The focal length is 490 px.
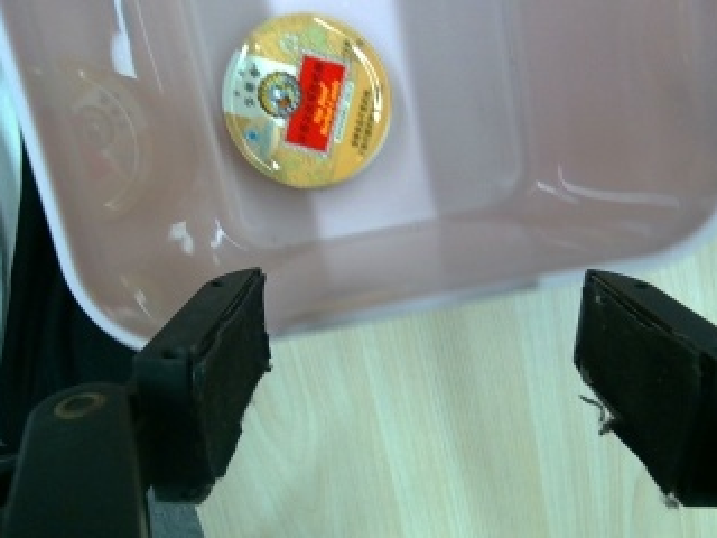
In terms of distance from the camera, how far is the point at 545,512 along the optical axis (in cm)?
26.6

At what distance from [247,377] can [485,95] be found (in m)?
0.189

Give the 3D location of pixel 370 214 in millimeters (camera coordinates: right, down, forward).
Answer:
(6, -26, 235)

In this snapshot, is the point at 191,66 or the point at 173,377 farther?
the point at 191,66

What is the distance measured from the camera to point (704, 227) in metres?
0.110

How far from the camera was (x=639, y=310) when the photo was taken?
0.258 ft

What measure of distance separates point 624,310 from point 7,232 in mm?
325

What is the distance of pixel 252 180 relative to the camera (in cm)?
23.1

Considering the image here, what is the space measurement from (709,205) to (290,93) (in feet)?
0.501

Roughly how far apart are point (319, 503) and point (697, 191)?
233 millimetres

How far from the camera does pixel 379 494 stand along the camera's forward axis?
0.863ft

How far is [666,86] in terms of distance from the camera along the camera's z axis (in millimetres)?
129

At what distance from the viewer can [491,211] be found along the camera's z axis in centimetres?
23.1

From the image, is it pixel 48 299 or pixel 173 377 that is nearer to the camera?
pixel 173 377

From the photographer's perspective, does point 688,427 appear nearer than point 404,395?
Yes

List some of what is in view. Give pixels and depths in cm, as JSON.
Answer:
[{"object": "gold medallion", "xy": [308, 99], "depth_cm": 20.0}]

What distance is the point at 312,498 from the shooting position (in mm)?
264

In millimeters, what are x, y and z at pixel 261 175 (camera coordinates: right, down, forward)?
(-46, -44, 231)
